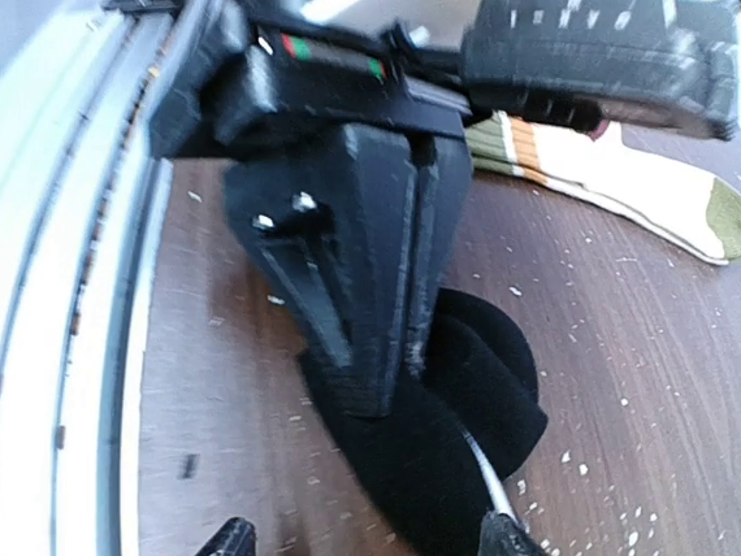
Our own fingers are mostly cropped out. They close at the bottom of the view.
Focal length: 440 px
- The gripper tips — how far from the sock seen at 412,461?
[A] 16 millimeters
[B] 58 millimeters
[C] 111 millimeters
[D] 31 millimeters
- [D]
